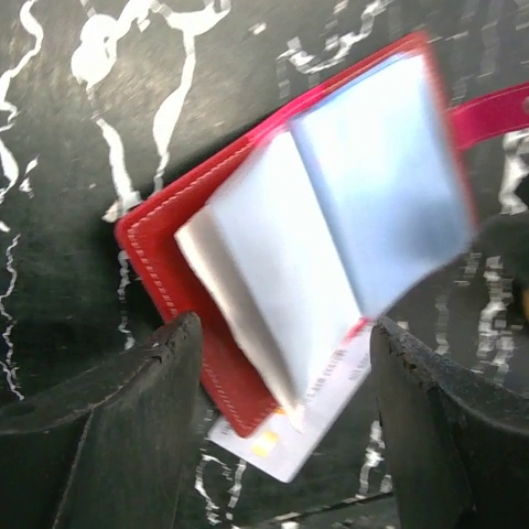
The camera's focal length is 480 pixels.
Lateral offset, tool tip to the red cover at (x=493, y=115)?
1) 10 cm to the left 2) 10 cm to the right
Answer: 2
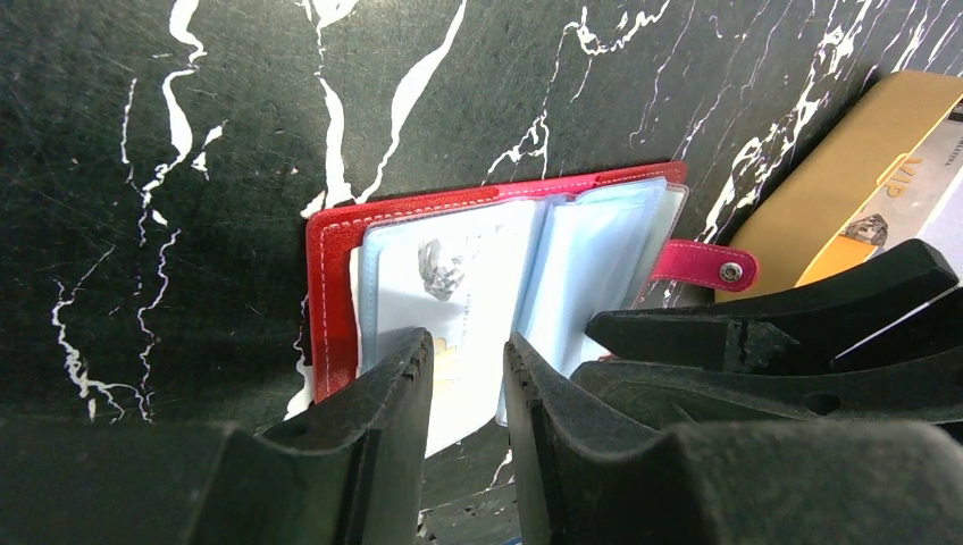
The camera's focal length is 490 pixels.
Lateral offset, tool tip to the red card holder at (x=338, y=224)?
1) 3 cm to the right 2) 3 cm to the left
Answer: 2
